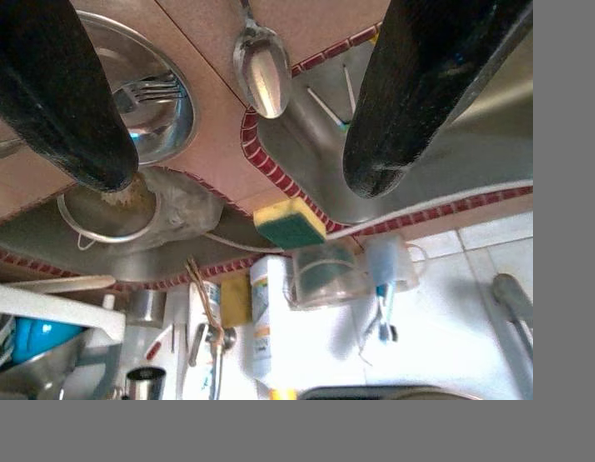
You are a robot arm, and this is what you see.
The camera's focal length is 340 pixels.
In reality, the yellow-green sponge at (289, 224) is 3.2 in wide.
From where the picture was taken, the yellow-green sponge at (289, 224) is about 16.8 in away.
